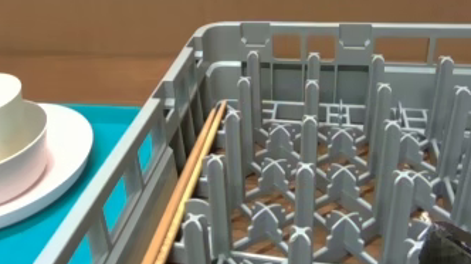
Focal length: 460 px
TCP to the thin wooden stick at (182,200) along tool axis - 20.3 centimetres
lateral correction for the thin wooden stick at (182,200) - left
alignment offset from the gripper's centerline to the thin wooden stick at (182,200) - left: 1.4 centimetres, down: 15.7 centimetres
